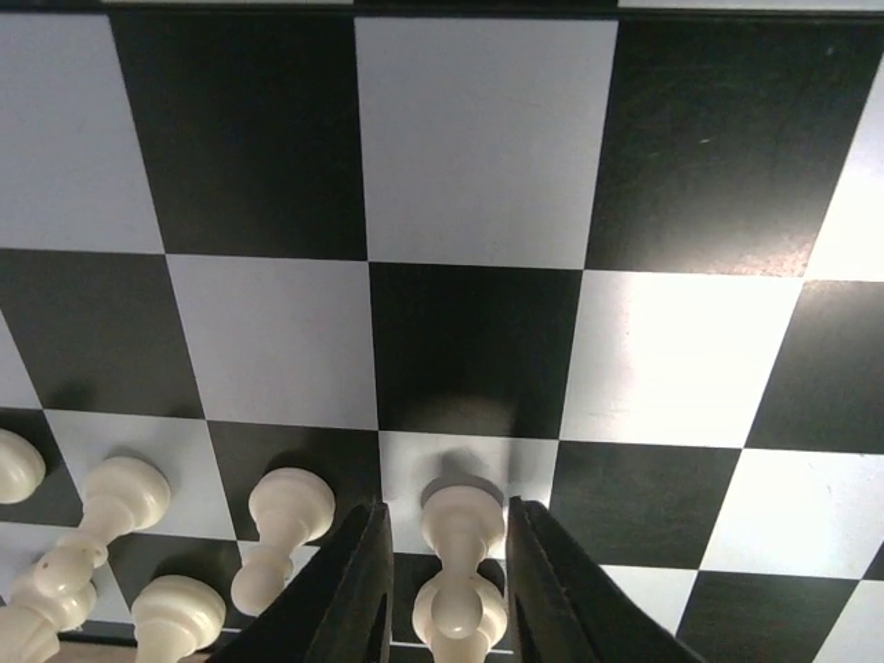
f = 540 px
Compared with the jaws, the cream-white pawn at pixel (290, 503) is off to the left.
